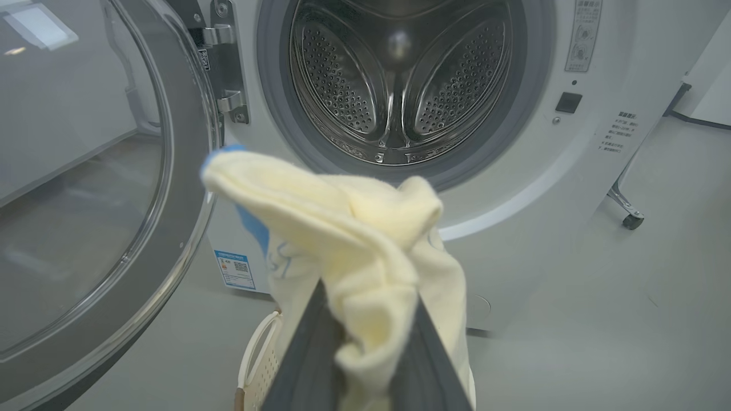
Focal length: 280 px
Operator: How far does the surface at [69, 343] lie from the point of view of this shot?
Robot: 17.4 cm.
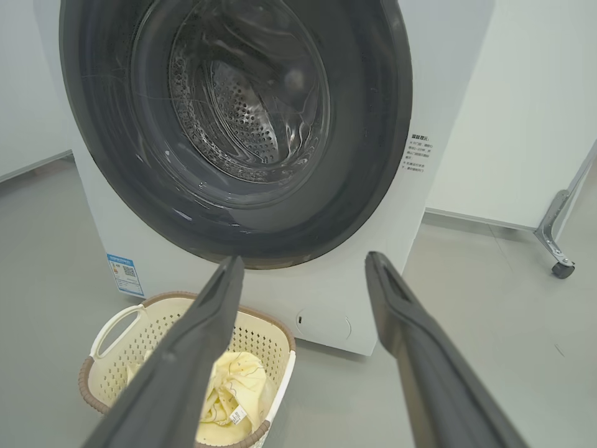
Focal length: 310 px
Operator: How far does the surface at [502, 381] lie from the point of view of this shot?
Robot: 63.1 cm.
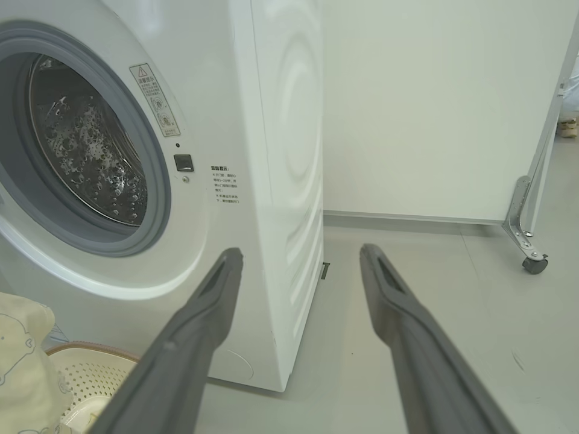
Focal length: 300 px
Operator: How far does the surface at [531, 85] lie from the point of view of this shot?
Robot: 75.4 cm.
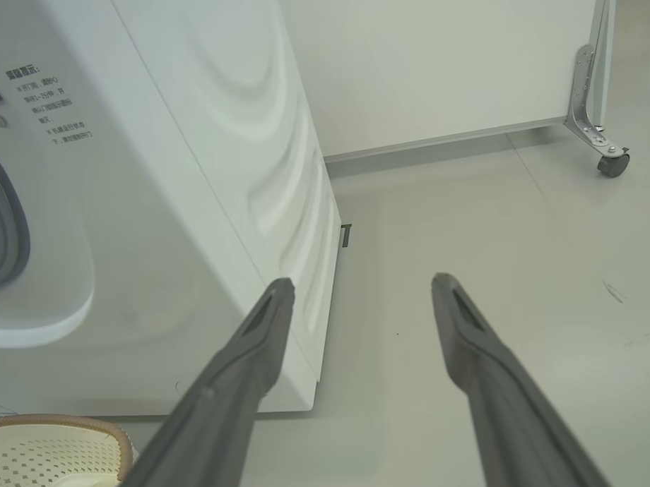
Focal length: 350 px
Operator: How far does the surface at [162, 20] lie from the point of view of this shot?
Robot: 26.4 cm.
